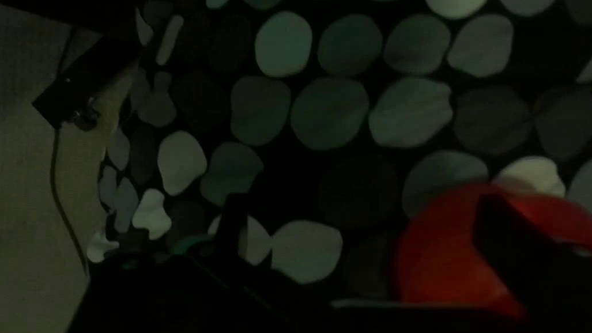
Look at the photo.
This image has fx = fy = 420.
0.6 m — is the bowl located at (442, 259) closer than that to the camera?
Yes.
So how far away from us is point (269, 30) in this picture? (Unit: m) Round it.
Roughly 0.27 m from the viewpoint.
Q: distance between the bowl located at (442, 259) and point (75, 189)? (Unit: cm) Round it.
They're about 103 cm apart.
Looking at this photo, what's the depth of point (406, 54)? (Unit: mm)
Looks like 253 mm.
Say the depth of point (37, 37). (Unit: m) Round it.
Around 0.97 m.
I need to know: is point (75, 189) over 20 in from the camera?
Yes.
